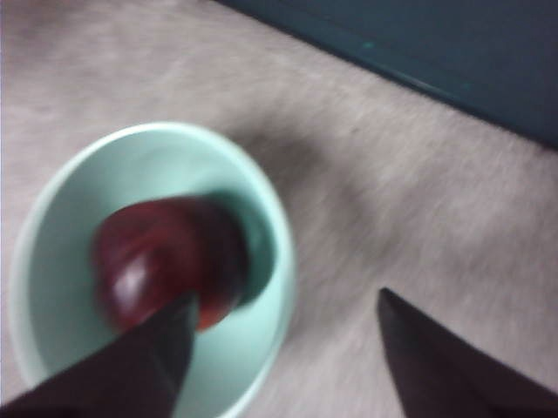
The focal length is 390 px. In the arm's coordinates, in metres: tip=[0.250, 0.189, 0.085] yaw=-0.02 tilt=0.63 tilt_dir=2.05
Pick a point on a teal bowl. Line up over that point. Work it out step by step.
Teal bowl: at (148, 161)
Spot straight below the gripper: (332, 294)
Error right in the picture: about -0.072 m
Error up in the picture: about 0.058 m
Picture right, in the arm's axes = (cos(yaw), sin(yaw)) = (cos(-0.02), sin(-0.02)) = (1.000, -0.020)
Picture up, in the arm's axes = (-sin(yaw), cos(yaw)) = (0.020, 1.000)
Move = error right * picture right + error up * picture up = -0.072 * (1.000, -0.020) + 0.058 * (0.020, 1.000) = (-0.071, 0.059) m
Target = tip + move = (0.250, 0.189) + (-0.071, 0.059) = (0.179, 0.248) m
Distance to move = sqrt((-0.071)^2 + 0.059^2) = 0.092 m
Lined up before the move (within 0.02 m)? 0.092 >= 0.02, so no
